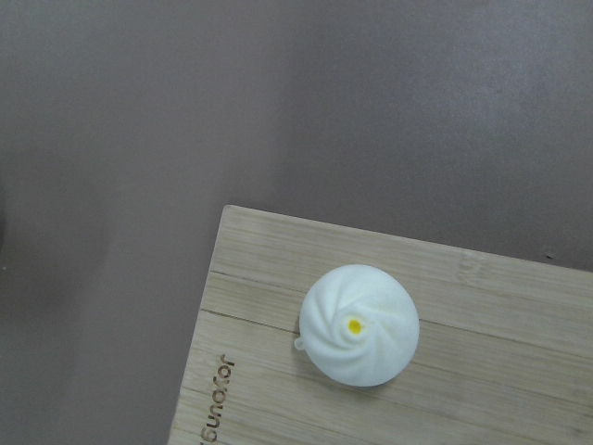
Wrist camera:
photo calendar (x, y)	Not in the image.
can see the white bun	Yes.
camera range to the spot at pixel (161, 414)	26 cm.
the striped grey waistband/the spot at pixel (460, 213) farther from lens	Not in frame.
